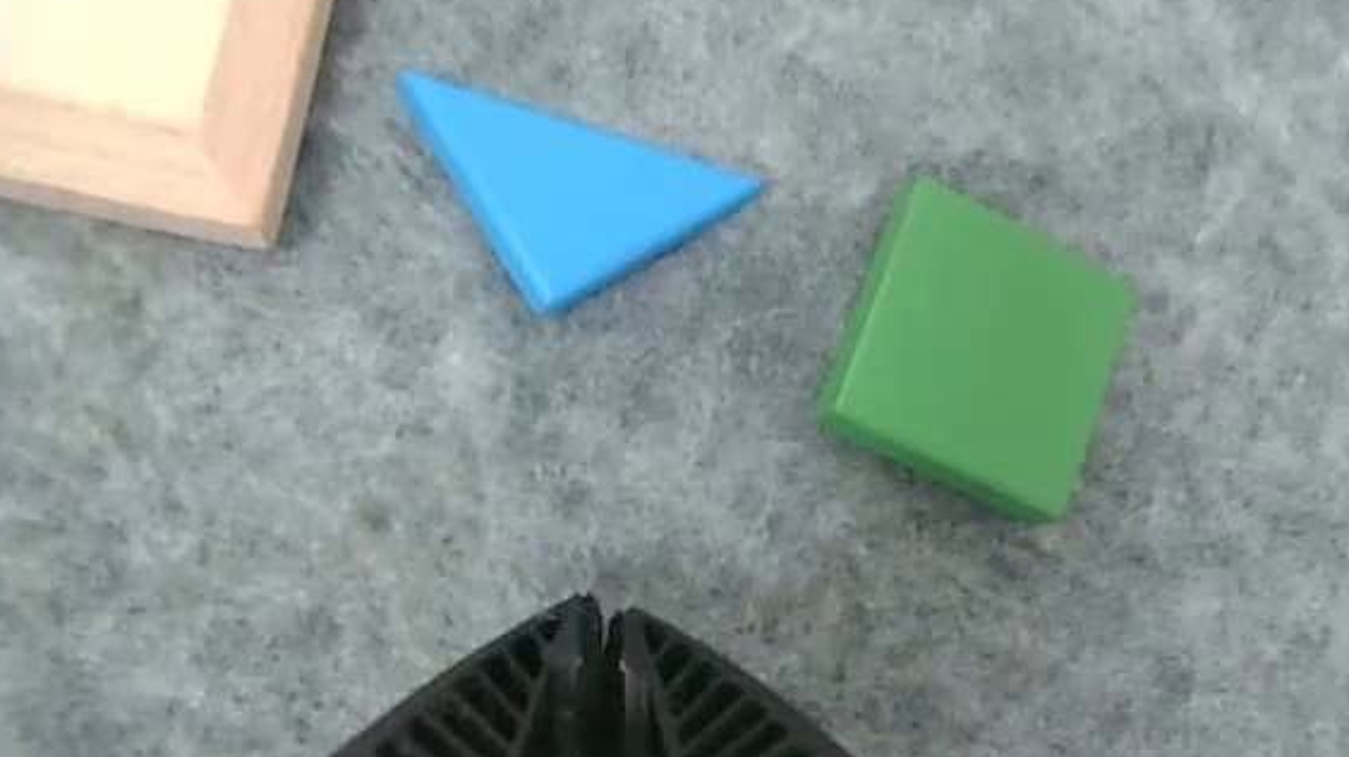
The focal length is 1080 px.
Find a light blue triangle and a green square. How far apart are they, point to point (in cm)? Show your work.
Light blue triangle: at (566, 200), depth ~ 13.5 cm
Green square: at (978, 348), depth ~ 14.3 cm
Gap across the image ~ 5.7 cm
Depth gap = 14.3 - 13.5 = 0.8 cm
Straight-line distance = sqrt(gap across the image**2 + depth gap**2) = sqrt(5.7**2 + 0.8**2) = 5.8 cm
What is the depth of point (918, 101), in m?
0.156
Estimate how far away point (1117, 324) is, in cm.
14.8
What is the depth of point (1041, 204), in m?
0.158
